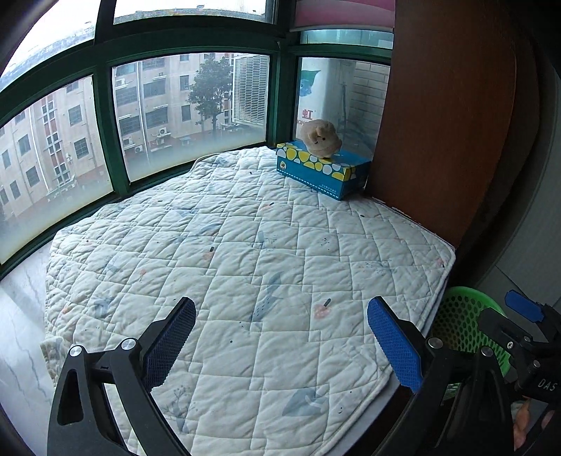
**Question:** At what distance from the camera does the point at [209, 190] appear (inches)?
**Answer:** It's 20.5 in away.

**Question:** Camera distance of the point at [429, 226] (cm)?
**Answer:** The point at [429, 226] sits about 43.2 cm away.

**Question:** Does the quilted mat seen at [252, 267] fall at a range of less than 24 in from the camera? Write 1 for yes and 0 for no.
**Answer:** 1

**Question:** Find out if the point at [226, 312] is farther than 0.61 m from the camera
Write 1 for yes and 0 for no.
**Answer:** 0

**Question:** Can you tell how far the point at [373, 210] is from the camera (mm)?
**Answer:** 477 mm from the camera.

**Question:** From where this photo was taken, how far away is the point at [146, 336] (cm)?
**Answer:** It's about 7.1 cm away.

